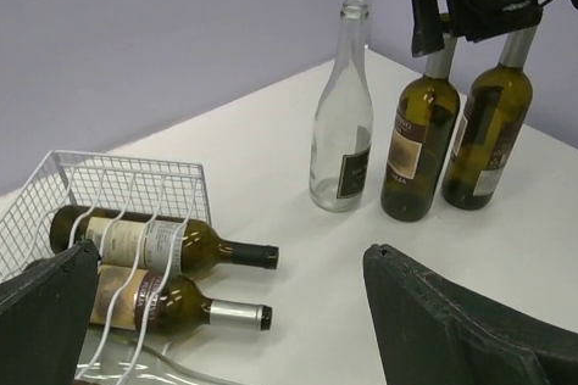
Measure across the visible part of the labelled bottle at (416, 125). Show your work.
Real size ≈ 7.0 cm
Edge pixels: (395, 120), (451, 134)
Size in the image = √((451 - 395)² + (134 - 120)²) = 58 px
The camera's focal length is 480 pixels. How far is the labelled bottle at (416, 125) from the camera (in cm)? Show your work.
Distance from the camera = focal length × real size / size in the image = 480 × 7.0 / 58 = 57.9 cm
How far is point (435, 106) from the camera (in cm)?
56.5
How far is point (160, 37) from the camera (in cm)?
79.5
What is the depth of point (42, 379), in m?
0.110
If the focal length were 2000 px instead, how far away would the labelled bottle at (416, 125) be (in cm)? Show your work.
Distance from the camera = focal length × real size / size in the image = 2000 × 7.0 / 58 = 241.4 cm
